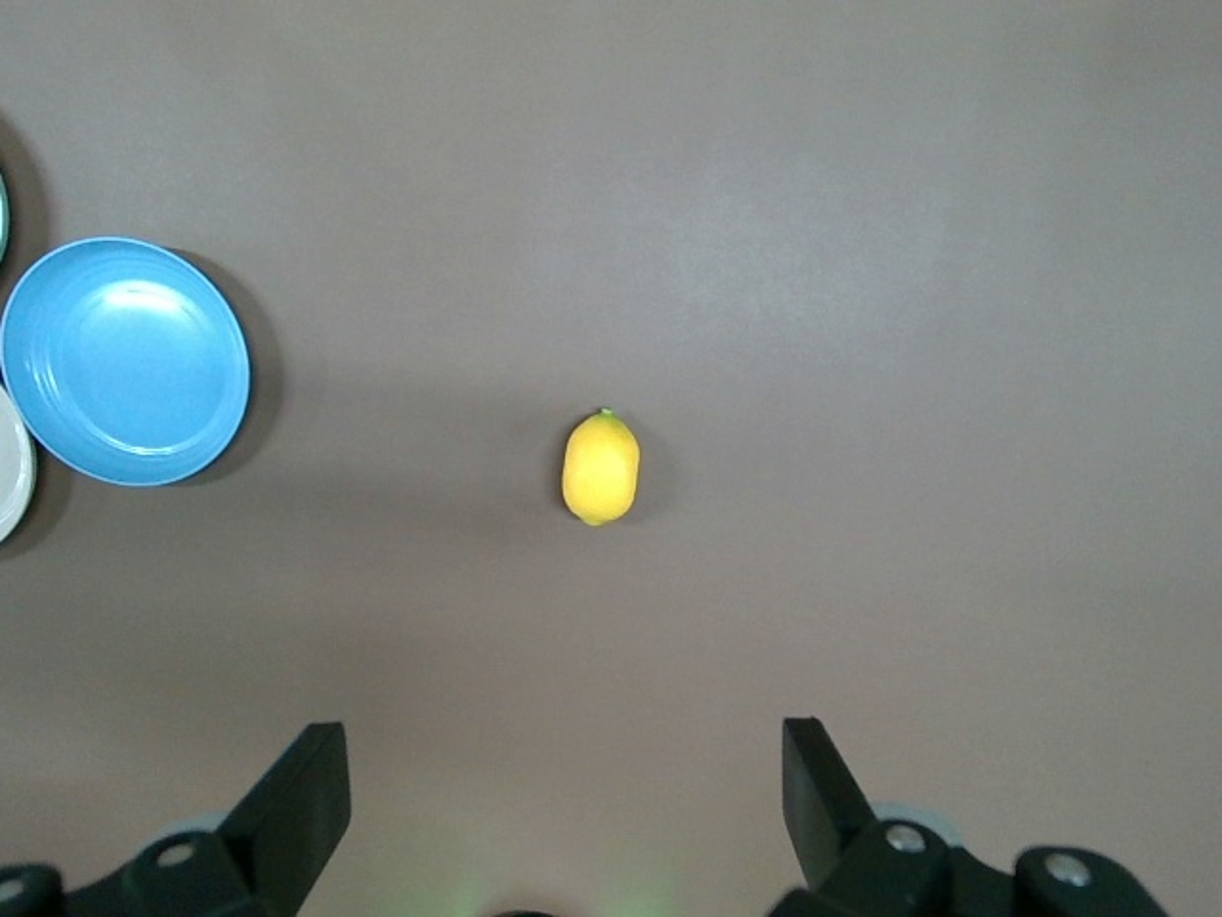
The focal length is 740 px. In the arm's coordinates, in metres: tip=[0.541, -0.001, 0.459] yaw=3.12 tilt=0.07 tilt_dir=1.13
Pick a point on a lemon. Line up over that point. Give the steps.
Lemon: pixel (600, 453)
Where the gripper would land: (611, 442)
Error right in the picture ≈ -0.009 m
Error up in the picture ≈ -0.007 m
Picture right, in the arm's axes = (cos(yaw), sin(yaw)) = (cos(3.12), sin(3.12)) = (-1.000, 0.022)
Picture up, in the arm's axes = (-sin(yaw), cos(yaw)) = (-0.022, -1.000)
Move = error right × picture right + error up × picture up = -0.009 × (-1.000, 0.022) + (-0.007) × (-0.022, -1.000) = (0.009, 0.007) m
Target = tip + move = (0.541, -0.001) + (0.009, 0.007) = (0.550, 0.006) m
Distance to move = √(0.009² + 0.007²) = 0.011 m
Lined up before moving (within 0.02 m)? 0.011 < 0.02, so yes
